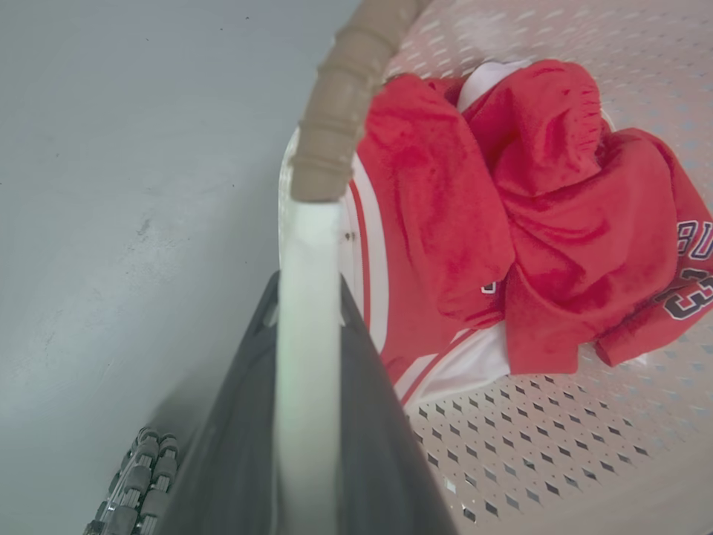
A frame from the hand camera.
the surface at 137,249–the surface at 14,269 distance	13 cm
the surface at 34,420 z distance from camera	36 cm
sensor-to-surface at 50,509 distance	37 cm
estimated depth of the surface at 14,269	34 cm
the surface at 137,249 z distance from camera	38 cm
the surface at 190,183 / the surface at 34,420 distance	32 cm
estimated depth of the surface at 190,183	39 cm
